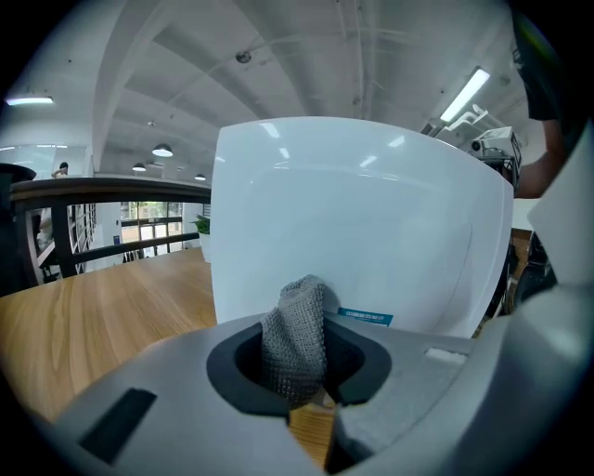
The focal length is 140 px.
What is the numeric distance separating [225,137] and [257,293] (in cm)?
14.6

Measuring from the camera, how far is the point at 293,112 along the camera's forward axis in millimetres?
3216

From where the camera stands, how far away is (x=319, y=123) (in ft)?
0.29

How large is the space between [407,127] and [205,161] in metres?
8.36

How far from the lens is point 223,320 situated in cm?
13.3

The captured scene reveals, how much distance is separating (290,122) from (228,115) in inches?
204.04

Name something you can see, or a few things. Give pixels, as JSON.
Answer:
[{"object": "grey cloth", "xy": [296, 340]}]

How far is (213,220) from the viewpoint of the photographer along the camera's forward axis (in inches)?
4.39

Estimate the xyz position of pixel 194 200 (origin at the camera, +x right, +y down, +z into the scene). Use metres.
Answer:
(-0.493, -0.184, 0.577)

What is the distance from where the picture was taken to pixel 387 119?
2.46 metres

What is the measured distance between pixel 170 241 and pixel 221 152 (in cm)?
64.7

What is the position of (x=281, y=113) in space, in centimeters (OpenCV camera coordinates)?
(-44.0, -366.4, 330.9)

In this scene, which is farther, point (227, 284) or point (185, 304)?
point (185, 304)

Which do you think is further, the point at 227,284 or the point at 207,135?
the point at 207,135

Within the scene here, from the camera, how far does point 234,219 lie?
104mm

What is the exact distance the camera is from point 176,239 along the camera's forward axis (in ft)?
1.75

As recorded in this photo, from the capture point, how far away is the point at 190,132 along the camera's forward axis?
11.683 ft
